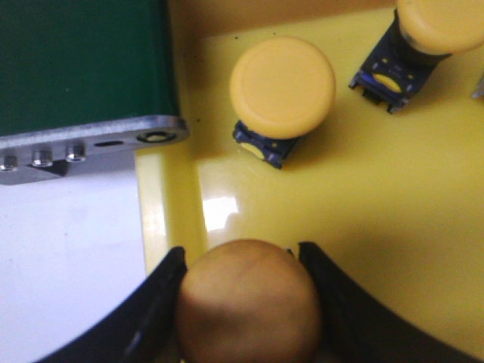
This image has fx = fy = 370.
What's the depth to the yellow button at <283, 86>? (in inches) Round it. Around 5 inches.
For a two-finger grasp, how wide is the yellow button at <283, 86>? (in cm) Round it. 4 centimetres, roughly.
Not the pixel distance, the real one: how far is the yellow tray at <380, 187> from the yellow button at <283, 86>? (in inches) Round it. Estimated: 4 inches.
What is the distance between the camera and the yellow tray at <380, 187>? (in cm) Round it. 20 centimetres or so.
